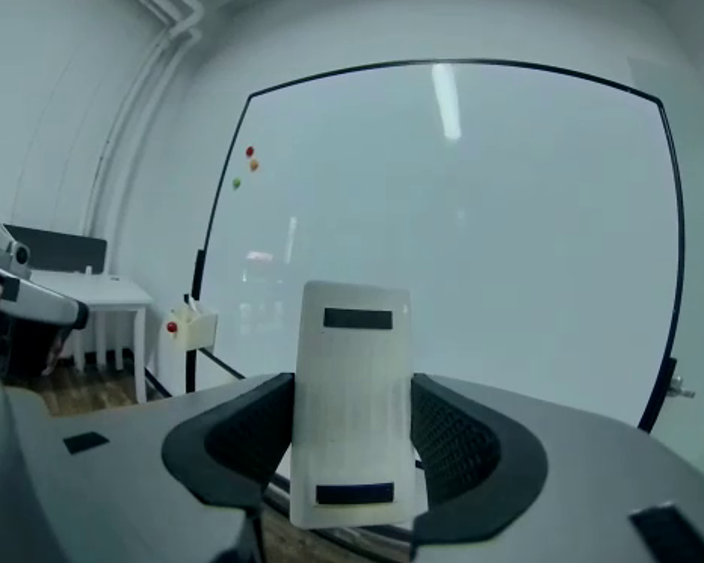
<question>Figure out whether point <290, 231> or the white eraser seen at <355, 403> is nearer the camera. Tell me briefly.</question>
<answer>Pretty sure it's the white eraser seen at <355, 403>.</answer>
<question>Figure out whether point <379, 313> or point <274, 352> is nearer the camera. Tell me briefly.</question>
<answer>Pretty sure it's point <379, 313>.</answer>
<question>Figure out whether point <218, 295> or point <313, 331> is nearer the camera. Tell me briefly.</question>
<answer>Pretty sure it's point <313, 331>.</answer>
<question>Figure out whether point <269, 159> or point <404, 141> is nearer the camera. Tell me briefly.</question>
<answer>Pretty sure it's point <404, 141>.</answer>
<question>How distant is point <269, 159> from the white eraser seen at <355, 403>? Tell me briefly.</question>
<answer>It comes to 647 millimeters.</answer>
